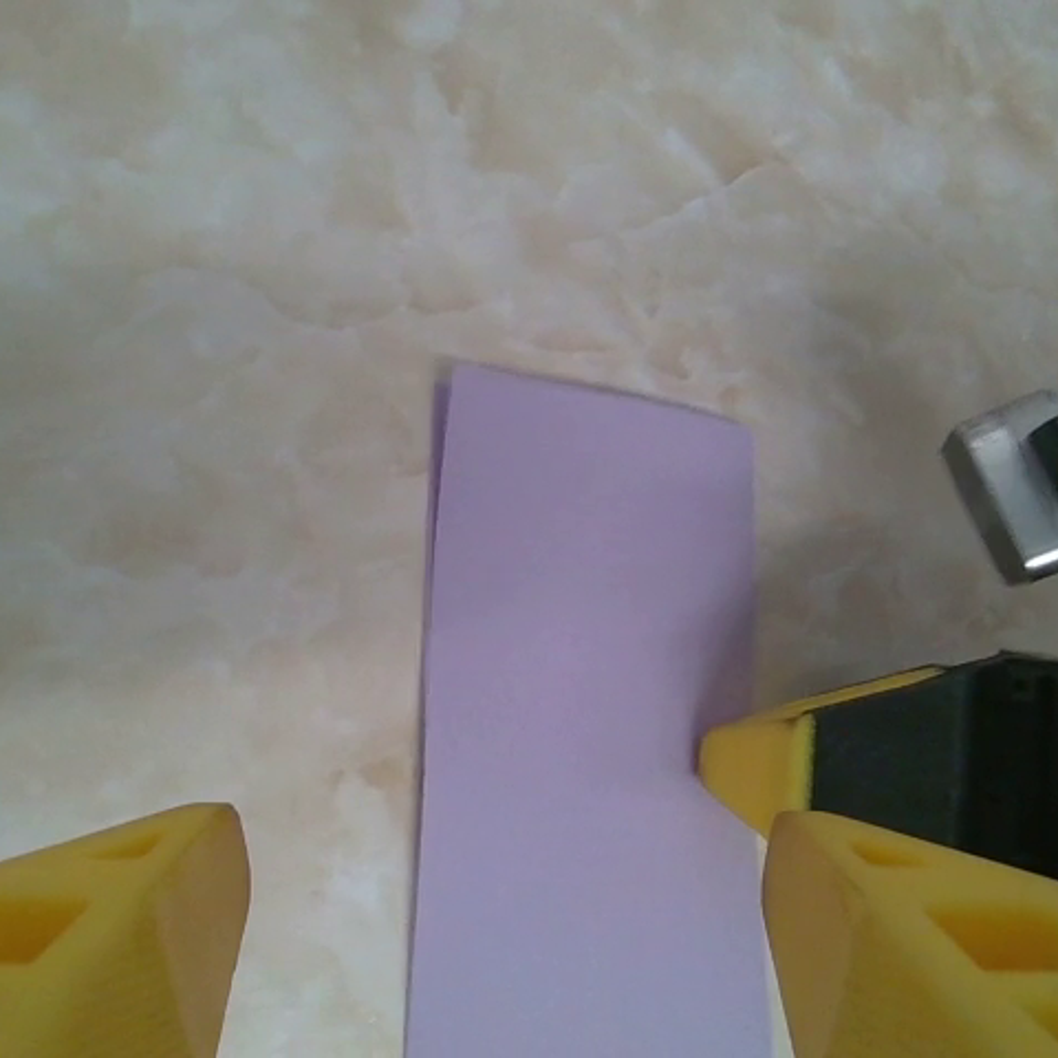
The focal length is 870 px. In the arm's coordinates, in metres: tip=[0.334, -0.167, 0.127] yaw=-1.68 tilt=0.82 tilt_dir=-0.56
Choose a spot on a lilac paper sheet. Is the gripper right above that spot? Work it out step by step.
Lilac paper sheet: pixel (589, 926)
Going straight down, the gripper lands at: (291, 808)
Gap right in the picture ≈ 0.075 m
Gap up in the picture ≈ -0.030 m
Picture right, in the arm's axes = (cos(yaw), sin(yaw)) = (cos(-1.68), sin(-1.68)) = (-0.109, -0.994)
Picture up, in the arm's axes = (-sin(yaw), cos(yaw)) = (0.994, -0.109)
Move = gap right × picture right + gap up × picture up = 0.075 × (-0.109, -0.994) + (-0.030) × (0.994, -0.109) = (-0.038, -0.071) m
Goal = tip + move = (0.334, -0.167) + (-0.038, -0.071) = (0.296, -0.238) m
Length of the move = √((-0.038)² + (-0.071)²) = 0.081 m
Lined up (within 0.02 m)? 0.081 ≥ 0.02, so no
